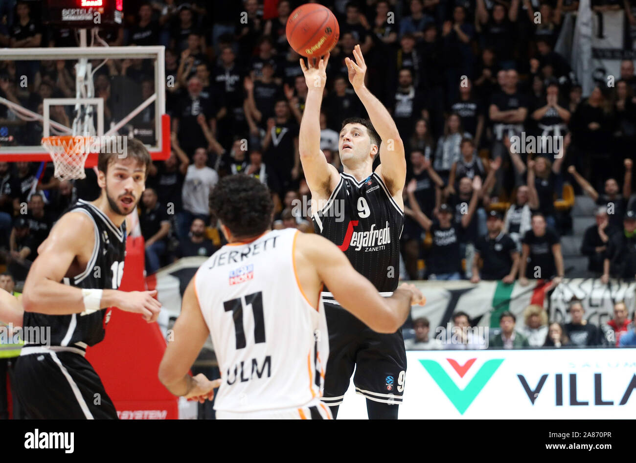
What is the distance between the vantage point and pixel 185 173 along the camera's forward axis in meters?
11.1

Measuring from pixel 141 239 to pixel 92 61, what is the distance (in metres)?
1.80

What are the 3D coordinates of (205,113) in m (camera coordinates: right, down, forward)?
(-1.57, -1.64, 11.59)

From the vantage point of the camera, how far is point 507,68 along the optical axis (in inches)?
486

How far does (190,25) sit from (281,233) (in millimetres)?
9634

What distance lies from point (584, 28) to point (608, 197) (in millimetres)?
3300

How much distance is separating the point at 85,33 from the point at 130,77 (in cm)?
70

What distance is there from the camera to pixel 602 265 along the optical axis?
10.3m

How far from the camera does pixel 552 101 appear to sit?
1157cm

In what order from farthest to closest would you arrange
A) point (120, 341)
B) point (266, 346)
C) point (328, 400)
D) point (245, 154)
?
1. point (245, 154)
2. point (120, 341)
3. point (328, 400)
4. point (266, 346)

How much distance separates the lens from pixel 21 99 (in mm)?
8031

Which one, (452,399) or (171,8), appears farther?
(171,8)

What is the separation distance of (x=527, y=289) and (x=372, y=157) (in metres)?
3.95

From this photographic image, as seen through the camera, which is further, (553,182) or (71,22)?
(553,182)

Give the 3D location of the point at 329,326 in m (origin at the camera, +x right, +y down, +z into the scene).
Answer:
(0.08, 0.65, 5.69)

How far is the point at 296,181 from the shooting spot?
35.7 ft

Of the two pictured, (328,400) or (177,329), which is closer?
(177,329)

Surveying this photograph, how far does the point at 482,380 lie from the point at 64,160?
4.29 m

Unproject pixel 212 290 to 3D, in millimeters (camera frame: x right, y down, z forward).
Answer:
(-486, 270, 3828)

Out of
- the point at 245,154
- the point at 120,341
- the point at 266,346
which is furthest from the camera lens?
the point at 245,154

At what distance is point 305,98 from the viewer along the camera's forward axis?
11.6 m

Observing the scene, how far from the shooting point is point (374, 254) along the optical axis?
584 cm

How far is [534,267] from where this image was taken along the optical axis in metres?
10.1
